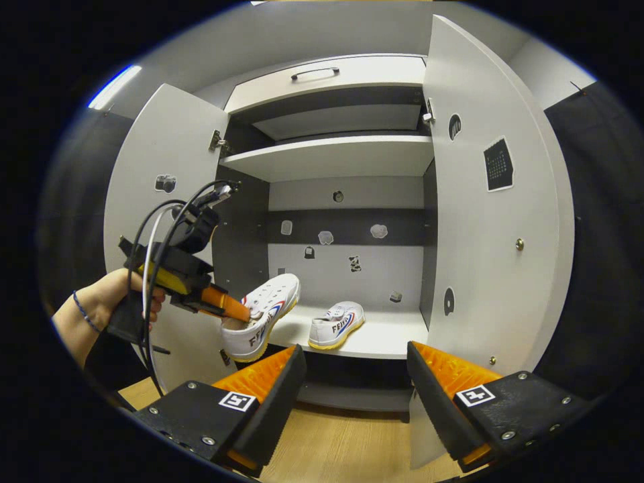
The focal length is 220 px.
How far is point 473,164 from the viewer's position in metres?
0.156

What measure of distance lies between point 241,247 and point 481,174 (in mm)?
589

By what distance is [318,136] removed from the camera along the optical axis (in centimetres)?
64.6

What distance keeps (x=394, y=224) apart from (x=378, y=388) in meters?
0.532

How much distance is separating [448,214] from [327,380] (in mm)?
546

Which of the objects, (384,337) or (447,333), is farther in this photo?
(384,337)

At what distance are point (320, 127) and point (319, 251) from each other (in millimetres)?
456

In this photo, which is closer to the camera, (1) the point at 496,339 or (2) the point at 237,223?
(1) the point at 496,339

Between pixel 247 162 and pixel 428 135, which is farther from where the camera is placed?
pixel 247 162

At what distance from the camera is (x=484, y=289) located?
5.32 inches

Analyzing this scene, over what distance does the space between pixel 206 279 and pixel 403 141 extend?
41.6cm

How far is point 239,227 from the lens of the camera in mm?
574

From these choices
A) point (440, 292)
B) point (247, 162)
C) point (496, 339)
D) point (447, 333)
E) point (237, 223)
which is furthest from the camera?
point (237, 223)

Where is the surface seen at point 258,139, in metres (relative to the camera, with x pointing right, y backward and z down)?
(-0.220, -0.604, -0.379)

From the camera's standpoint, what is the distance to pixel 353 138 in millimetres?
372

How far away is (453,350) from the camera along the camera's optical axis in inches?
7.02

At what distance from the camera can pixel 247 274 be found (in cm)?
61.5

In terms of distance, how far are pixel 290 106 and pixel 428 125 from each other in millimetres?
349

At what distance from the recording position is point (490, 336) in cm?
10.8

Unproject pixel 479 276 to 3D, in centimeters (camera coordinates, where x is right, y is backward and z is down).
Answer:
(13.9, -14.8, 3.5)

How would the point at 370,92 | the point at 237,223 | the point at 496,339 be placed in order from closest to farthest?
the point at 496,339
the point at 370,92
the point at 237,223

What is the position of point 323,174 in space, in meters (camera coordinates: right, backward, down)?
(0.001, -0.608, -0.229)

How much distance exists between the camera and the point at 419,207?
1.866ft
